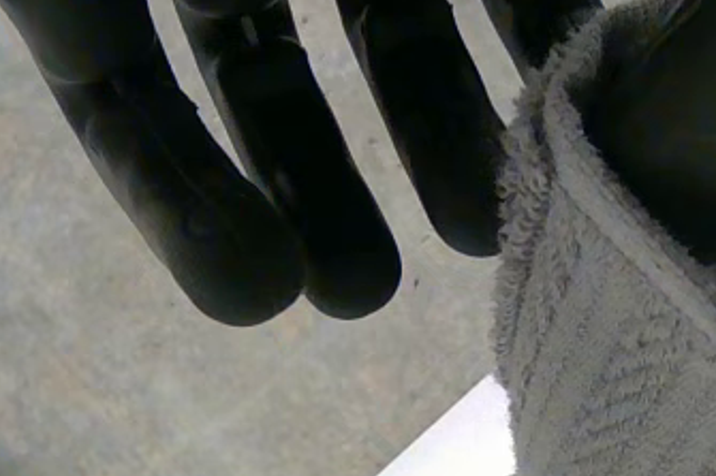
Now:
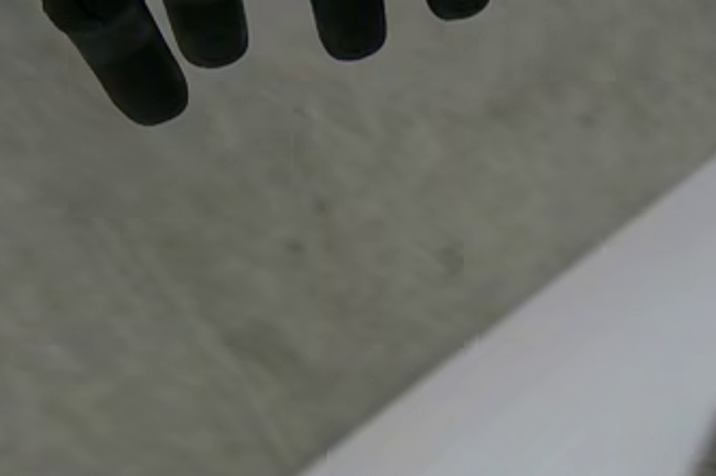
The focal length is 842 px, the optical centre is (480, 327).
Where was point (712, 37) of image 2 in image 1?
out of view
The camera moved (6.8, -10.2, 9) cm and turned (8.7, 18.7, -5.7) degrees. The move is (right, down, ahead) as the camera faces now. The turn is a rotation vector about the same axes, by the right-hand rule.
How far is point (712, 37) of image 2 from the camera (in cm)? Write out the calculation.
Same point in image 1: out of view, so can't triangulate
Estimated depth ≈ 88.5 cm
